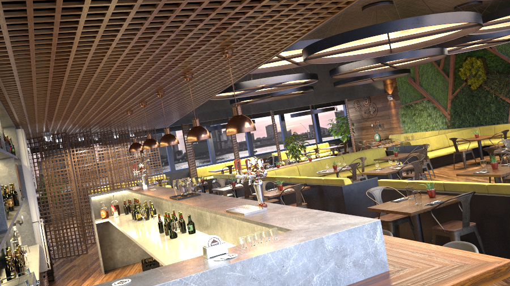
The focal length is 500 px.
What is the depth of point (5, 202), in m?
4.628
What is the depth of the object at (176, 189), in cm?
602.7
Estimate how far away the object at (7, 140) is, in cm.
576.8
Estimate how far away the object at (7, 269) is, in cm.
505.8
